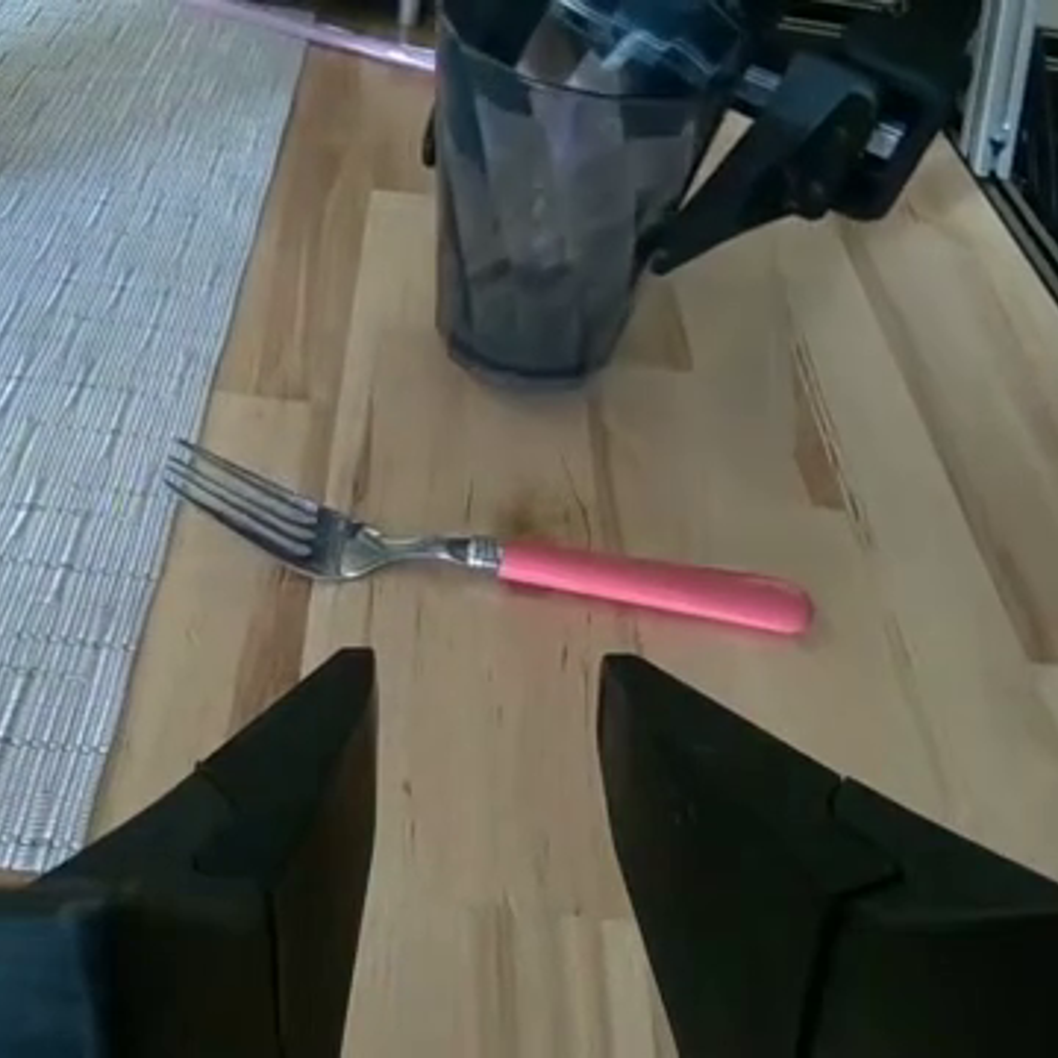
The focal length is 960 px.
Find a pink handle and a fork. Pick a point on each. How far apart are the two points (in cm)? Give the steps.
Pink handle: at (727, 598), depth ~ 28.3 cm
Fork: at (310, 533), depth ~ 28.9 cm
Gap in the image plane ~ 12.6 cm
Depth gap = 28.9 - 28.3 = 0.6 cm
Distance = sqrt(gap in the image plane**2 + depth gap**2) = sqrt(12.6**2 + 0.6**2) = 12.6 cm
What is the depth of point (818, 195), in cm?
31.2
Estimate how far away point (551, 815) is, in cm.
24.0
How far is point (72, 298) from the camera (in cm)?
35.0
